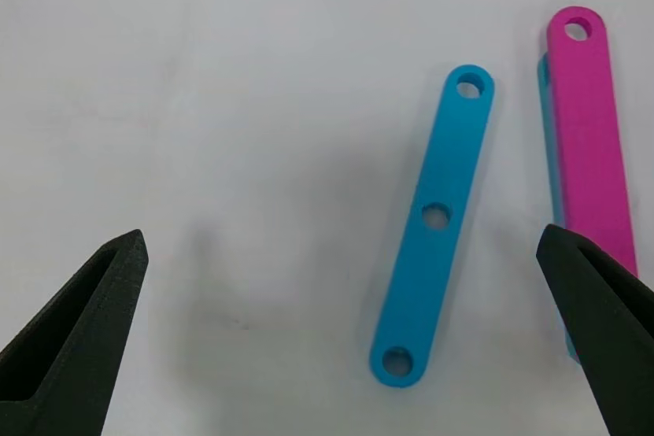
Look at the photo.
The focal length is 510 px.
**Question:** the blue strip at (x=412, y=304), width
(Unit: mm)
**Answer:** about 17mm

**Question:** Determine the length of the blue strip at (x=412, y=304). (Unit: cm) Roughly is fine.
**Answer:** about 12cm

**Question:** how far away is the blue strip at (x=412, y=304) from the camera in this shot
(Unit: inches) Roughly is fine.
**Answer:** about 6in

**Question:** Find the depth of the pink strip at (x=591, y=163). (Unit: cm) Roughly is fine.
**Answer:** about 17cm

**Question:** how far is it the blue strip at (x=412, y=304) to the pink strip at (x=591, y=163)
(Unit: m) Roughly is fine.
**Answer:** about 0.08m

